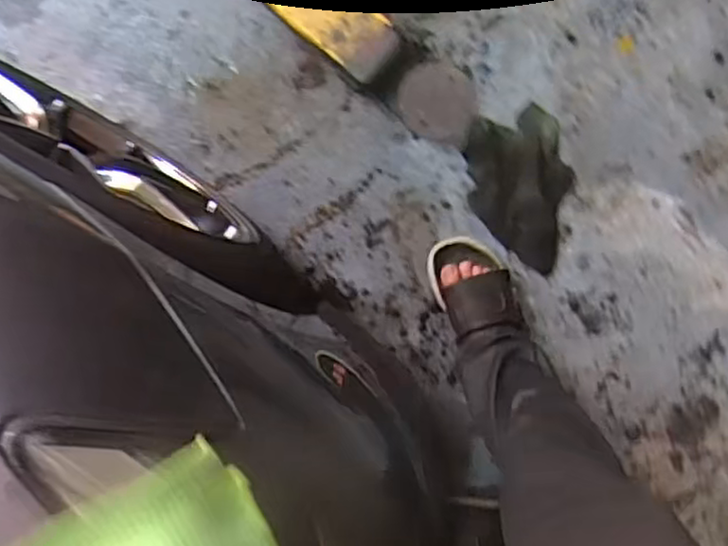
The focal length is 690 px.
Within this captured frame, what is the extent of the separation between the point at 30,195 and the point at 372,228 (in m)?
0.58

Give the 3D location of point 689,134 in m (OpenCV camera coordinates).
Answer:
(0.493, -0.209, 1.039)

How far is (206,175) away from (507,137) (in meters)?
0.48

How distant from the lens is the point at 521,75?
1.06 metres

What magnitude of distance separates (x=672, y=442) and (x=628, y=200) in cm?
38.6

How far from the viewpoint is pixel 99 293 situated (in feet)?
2.13

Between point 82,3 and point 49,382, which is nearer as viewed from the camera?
point 49,382

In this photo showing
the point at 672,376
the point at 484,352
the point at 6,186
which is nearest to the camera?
the point at 6,186

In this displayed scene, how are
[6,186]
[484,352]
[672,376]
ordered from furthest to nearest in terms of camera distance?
[672,376] → [484,352] → [6,186]

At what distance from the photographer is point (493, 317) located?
102.9 centimetres

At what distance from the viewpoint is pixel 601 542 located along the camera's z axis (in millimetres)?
537

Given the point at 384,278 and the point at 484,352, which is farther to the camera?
the point at 384,278

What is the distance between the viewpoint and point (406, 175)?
1091 millimetres

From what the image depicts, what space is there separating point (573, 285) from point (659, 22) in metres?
0.42

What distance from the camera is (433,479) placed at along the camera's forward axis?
100.3cm

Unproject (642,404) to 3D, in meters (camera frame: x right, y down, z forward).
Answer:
(0.436, 0.206, 1.075)

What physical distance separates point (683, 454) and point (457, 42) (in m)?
0.73

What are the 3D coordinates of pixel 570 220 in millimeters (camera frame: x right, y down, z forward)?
(323, -82, 1074)

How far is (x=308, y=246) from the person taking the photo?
1103 millimetres

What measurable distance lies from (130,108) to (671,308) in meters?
0.91

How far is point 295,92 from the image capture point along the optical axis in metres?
1.09

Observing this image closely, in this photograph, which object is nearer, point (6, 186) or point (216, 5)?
point (6, 186)

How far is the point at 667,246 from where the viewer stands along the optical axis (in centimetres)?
105.2
